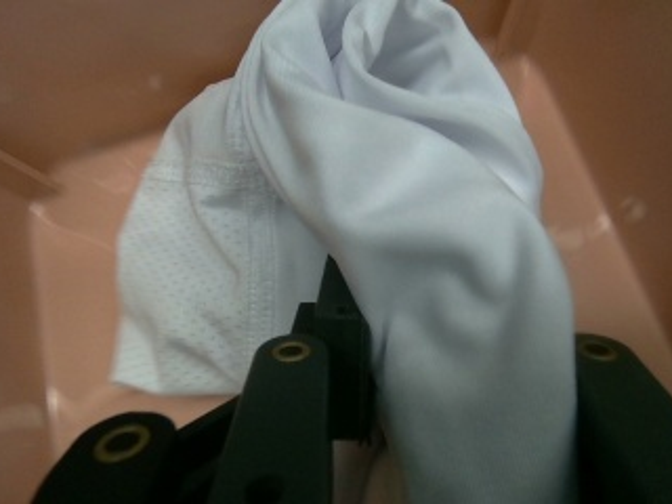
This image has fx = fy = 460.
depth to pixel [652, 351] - 4.9in
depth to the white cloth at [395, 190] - 3.2in
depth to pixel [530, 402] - 2.5in
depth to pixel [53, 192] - 6.1in
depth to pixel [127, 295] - 4.8in
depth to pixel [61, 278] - 5.9in
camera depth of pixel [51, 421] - 5.5in
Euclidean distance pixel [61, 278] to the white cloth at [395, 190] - 4.8in
